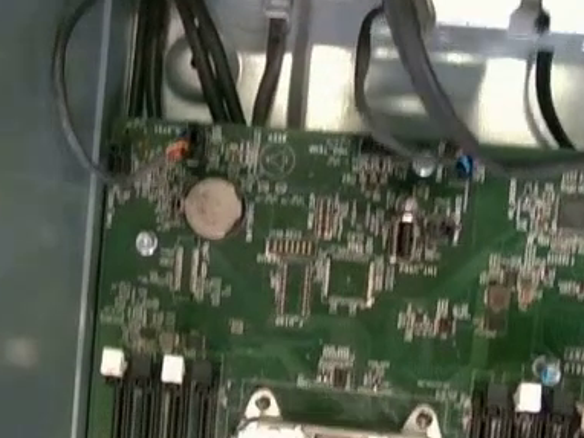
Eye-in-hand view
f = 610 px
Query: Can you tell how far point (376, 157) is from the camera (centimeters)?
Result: 21
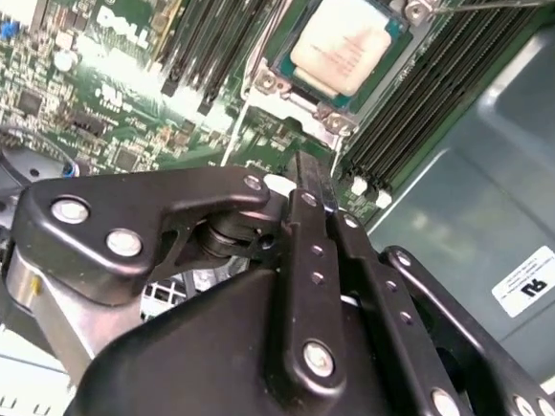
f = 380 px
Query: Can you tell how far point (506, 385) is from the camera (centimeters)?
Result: 9
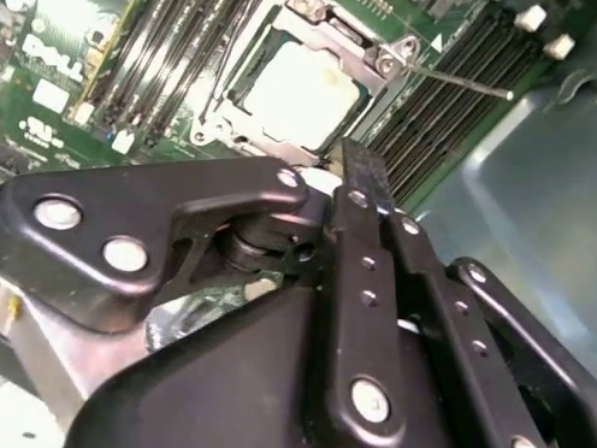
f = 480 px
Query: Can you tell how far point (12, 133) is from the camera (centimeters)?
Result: 23
